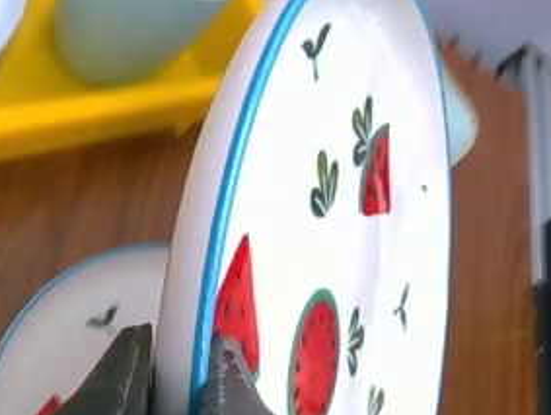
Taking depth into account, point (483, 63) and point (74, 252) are 540 mm apart.
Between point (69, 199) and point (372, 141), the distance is 203 mm.
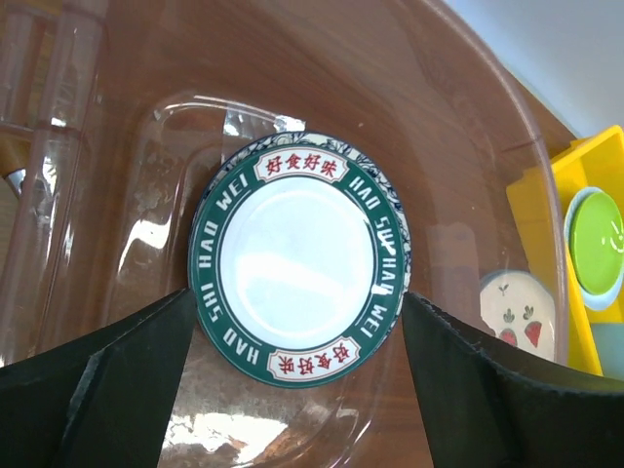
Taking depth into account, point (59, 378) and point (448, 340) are 86 mm apart.
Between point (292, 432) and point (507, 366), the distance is 302 mm.
